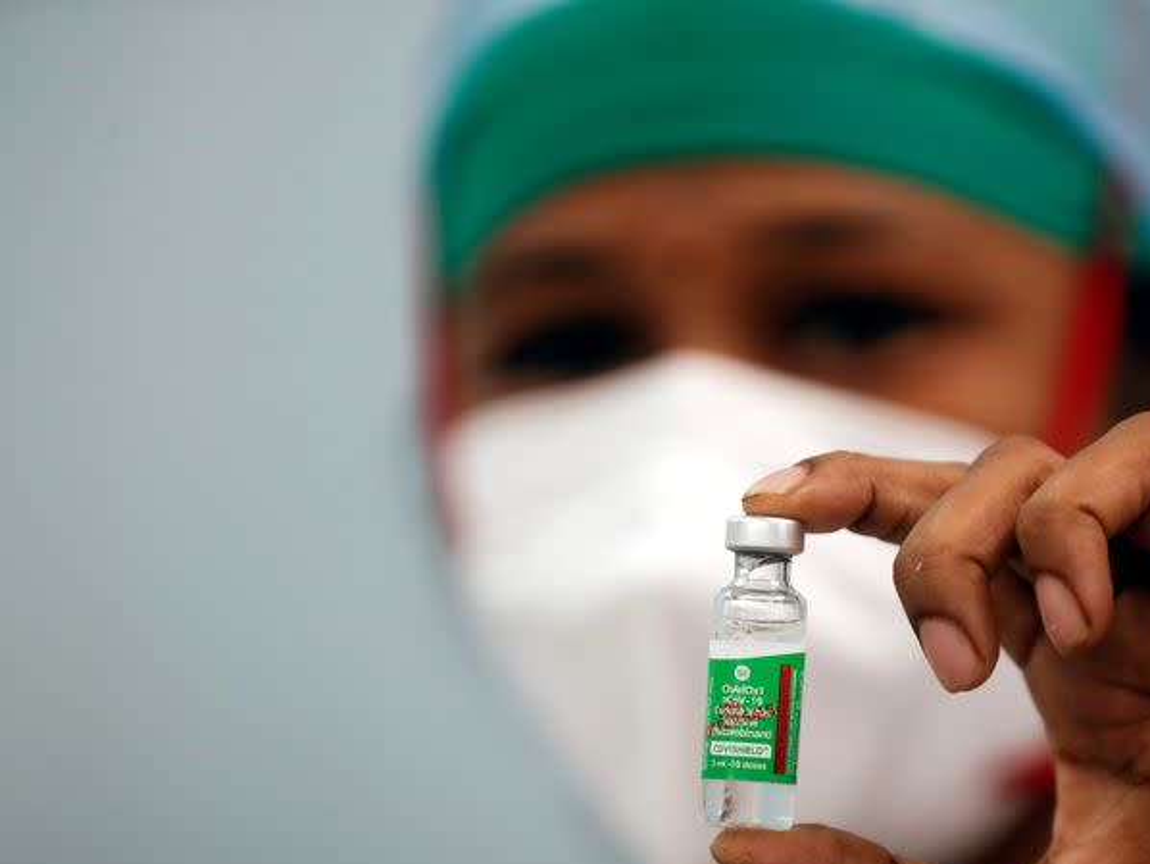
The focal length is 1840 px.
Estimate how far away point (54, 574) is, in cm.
49.4
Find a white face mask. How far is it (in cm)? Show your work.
Location: (650, 580)
Opposite edges: (477, 412), (974, 845)
Apparent span = sqrt((974 - 477)**2 + (845 - 412)**2) = 659 px
Actual span ~ 14.9 cm
Distance = focal length * actual span / apparent span = 1840 * 14.9 / 659 = 41.6 cm
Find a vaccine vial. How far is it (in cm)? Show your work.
Location: (754, 678)
Opposite edges: (747, 824), (766, 516)
Apparent span = sqrt((766 - 747)**2 + (824 - 516)**2) = 309 px
Actual span ~ 5.1 cm
Distance = focal length * actual span / apparent span = 1840 * 5.1 / 309 = 30.4 cm
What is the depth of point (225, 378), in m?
0.483
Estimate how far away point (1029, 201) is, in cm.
42.7
